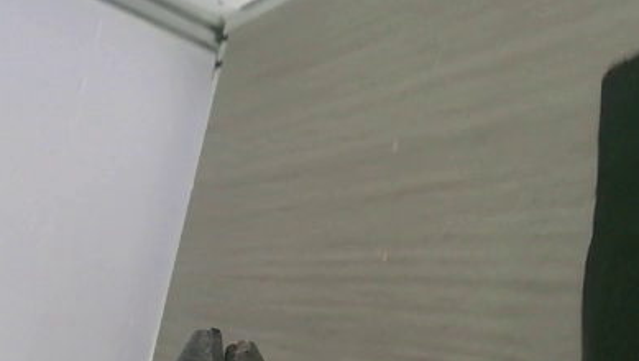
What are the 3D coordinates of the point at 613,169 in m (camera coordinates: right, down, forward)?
(0.127, -0.003, 0.328)

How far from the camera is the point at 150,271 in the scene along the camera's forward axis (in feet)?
2.374

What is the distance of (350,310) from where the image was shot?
1.437 ft

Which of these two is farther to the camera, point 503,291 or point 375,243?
point 375,243

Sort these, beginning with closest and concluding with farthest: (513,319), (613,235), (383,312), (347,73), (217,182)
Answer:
1. (613,235)
2. (513,319)
3. (383,312)
4. (347,73)
5. (217,182)

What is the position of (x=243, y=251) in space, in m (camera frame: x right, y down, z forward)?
(-0.061, 0.057, 0.560)

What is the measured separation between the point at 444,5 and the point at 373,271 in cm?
17.0

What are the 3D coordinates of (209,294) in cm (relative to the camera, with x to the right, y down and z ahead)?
(-9.2, 9.6, 58.4)

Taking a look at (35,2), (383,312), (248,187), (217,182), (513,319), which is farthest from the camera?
(35,2)

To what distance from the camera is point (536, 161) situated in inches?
14.53

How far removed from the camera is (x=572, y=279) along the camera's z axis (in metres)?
0.330

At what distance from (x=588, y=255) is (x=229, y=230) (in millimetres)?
328

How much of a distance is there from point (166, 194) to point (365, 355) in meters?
0.391

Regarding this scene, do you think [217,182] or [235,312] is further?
[217,182]

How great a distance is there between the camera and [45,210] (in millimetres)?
665

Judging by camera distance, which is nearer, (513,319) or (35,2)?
(513,319)

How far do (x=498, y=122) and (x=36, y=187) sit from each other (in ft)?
1.483

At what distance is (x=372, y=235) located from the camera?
1.467ft

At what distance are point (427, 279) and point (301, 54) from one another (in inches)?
9.95

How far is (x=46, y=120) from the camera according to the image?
0.673 metres

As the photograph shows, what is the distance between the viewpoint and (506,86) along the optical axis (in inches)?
15.79

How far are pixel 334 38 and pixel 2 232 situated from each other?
1.158 feet

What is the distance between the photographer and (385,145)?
0.465 meters
